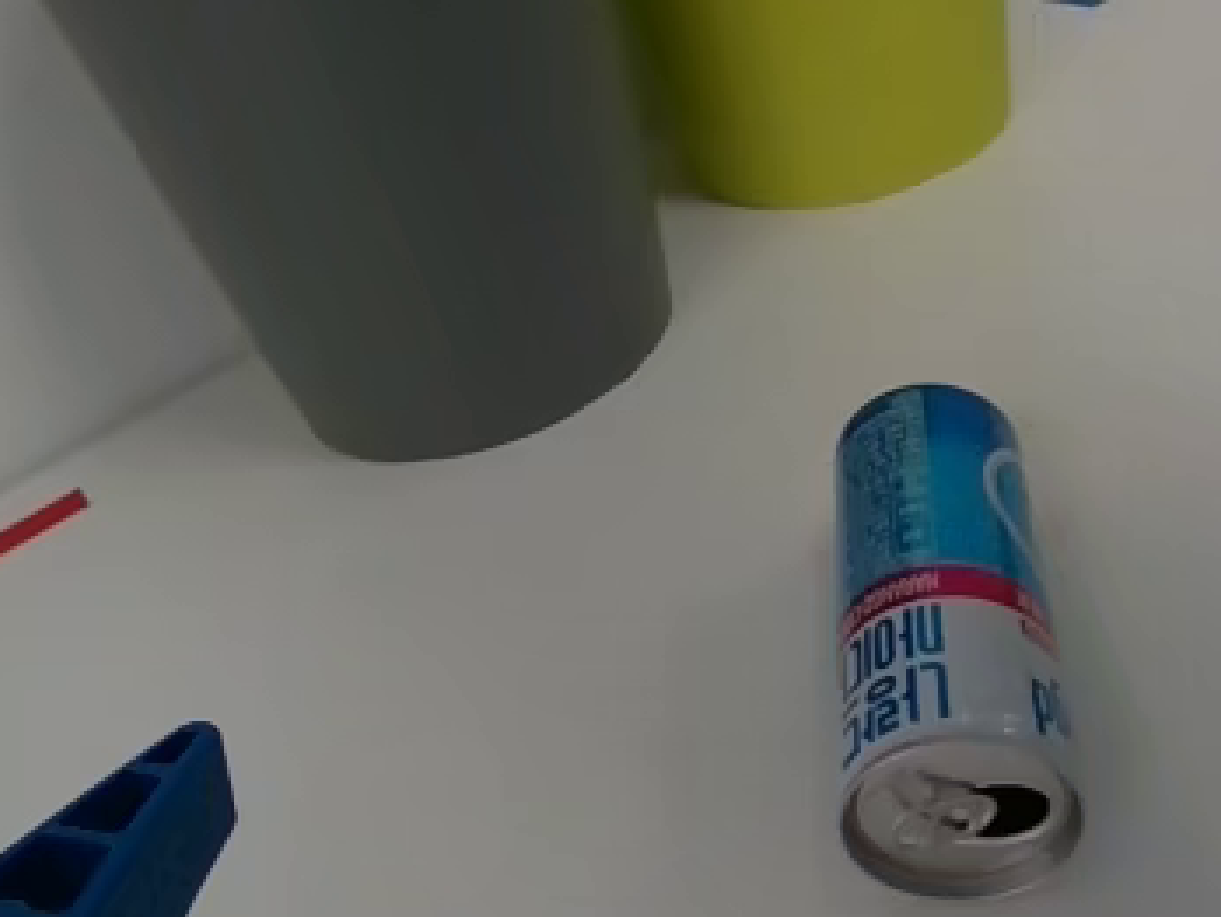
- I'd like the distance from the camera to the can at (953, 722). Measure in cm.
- 28.1 cm
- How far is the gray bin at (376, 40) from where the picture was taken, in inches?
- 16.2 in
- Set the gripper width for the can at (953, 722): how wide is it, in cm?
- 4.9 cm
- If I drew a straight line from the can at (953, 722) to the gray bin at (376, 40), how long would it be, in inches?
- 10.4 in
